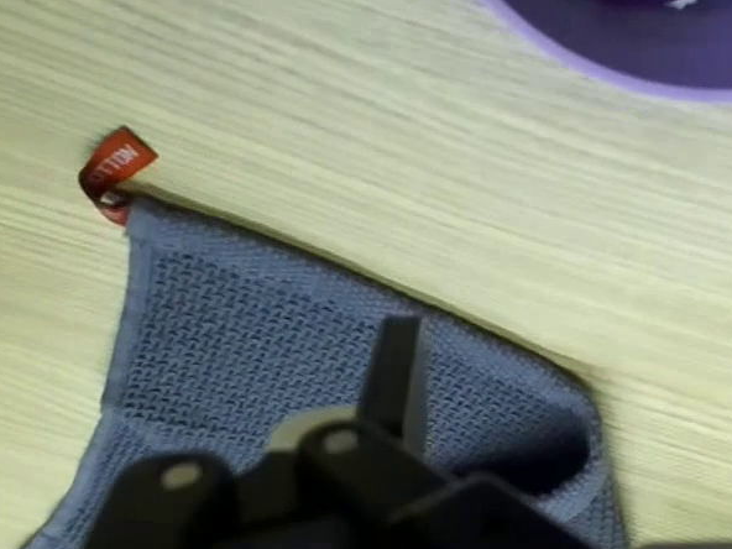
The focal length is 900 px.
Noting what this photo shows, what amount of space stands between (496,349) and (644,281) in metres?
0.06

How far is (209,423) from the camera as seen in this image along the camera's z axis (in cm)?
36.5

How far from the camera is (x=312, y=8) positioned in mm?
228

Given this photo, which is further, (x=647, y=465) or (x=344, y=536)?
(x=647, y=465)

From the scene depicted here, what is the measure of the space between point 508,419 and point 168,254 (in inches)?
5.14

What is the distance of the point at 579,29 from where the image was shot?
182 millimetres

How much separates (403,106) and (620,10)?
72mm

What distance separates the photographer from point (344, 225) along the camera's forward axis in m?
0.28

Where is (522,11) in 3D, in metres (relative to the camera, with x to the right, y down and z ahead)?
(0.031, -0.052, 0.173)

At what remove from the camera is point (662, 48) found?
0.18 metres

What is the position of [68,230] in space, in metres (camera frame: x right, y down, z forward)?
(-0.096, -0.015, 0.314)

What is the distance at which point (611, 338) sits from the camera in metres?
0.29

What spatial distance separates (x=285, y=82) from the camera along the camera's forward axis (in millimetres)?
247

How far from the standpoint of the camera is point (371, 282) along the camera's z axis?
293 mm

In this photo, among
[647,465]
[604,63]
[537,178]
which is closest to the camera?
[604,63]

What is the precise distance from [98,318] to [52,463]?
120 millimetres

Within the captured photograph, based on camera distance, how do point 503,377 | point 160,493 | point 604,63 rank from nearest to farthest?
1. point 160,493
2. point 604,63
3. point 503,377

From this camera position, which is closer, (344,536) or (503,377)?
(344,536)

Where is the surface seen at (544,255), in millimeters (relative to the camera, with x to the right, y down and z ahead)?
(54, -6, 268)

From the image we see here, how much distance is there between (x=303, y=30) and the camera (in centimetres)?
23.4

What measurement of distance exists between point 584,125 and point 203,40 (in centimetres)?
10.3

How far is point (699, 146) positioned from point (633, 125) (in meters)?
0.02

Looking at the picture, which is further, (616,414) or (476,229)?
(616,414)
